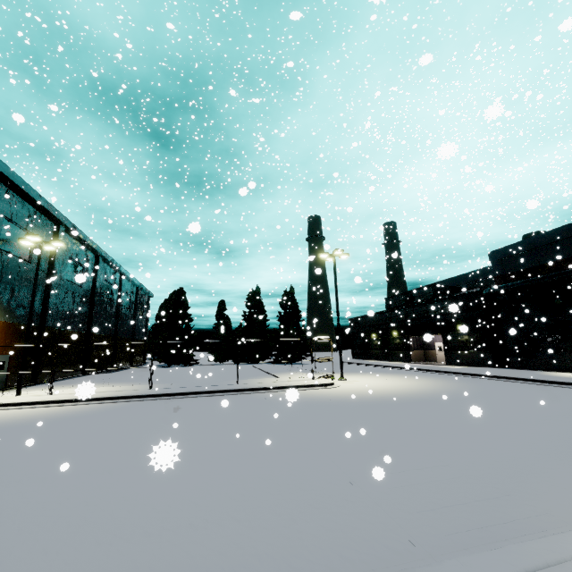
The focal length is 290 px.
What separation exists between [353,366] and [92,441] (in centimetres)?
3174

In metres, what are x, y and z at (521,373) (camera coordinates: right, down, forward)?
(17.58, 6.50, 21.34)

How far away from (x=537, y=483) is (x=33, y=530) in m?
8.62

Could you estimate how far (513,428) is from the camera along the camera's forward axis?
28.8 feet

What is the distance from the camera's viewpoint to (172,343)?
53812mm

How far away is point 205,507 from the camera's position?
4.88m

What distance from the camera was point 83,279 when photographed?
5484 millimetres

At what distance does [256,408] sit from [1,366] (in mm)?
22410

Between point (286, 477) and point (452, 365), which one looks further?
point (452, 365)

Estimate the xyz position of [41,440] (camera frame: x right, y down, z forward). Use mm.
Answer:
(-7719, 4868, 9031)

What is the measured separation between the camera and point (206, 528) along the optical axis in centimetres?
429

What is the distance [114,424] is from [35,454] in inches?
124

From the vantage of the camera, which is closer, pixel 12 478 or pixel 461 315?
pixel 12 478

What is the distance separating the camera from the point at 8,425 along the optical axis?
1102 centimetres

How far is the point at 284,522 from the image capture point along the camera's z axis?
438 centimetres

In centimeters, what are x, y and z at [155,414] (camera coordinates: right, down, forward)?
(-559, 551, 1229)

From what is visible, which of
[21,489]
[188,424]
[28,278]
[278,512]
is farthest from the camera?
[28,278]

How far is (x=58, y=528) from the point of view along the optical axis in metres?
4.39

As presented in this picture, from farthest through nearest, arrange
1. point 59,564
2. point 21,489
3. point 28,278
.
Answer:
point 28,278, point 21,489, point 59,564

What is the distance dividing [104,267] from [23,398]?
2829cm

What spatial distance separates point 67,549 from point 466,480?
21.9ft

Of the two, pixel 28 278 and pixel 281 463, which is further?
pixel 28 278

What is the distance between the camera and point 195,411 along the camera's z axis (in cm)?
1259
